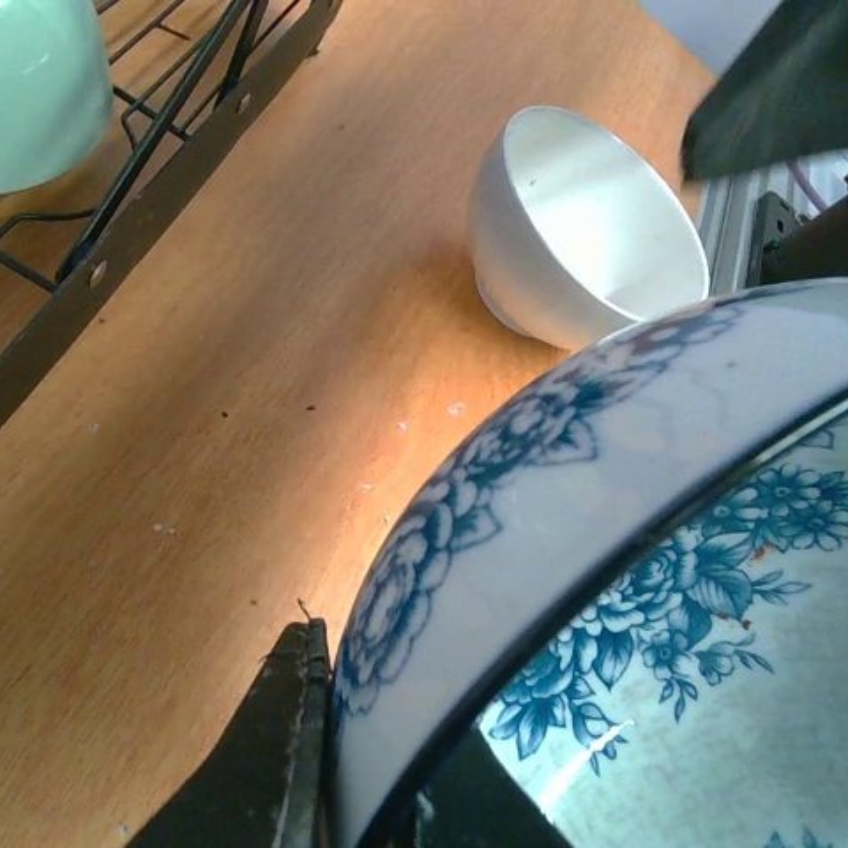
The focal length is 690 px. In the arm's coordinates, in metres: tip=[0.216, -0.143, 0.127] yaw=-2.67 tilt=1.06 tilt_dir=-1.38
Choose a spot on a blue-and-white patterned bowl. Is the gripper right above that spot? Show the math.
Blue-and-white patterned bowl: pixel (721, 458)
Where the gripper would land: (354, 664)
Offset right in the picture: about -0.001 m
Offset up in the picture: about 0.002 m
Picture right, in the arm's axes = (cos(yaw), sin(yaw)) = (cos(-2.67), sin(-2.67)) = (-0.891, -0.454)
Picture up, in the arm's axes = (-sin(yaw), cos(yaw)) = (0.454, -0.891)
Move = offset right * picture right + offset up * picture up = -0.001 * (-0.891, -0.454) + 0.002 * (0.454, -0.891) = (0.002, -0.001) m
Goal = tip + move = (0.216, -0.143) + (0.002, -0.001) = (0.218, -0.144) m
Distance to move = sqrt(0.002^2 + (-0.001)^2) = 0.002 m
Lined up (within 0.02 m)? 0.002 < 0.02, so yes
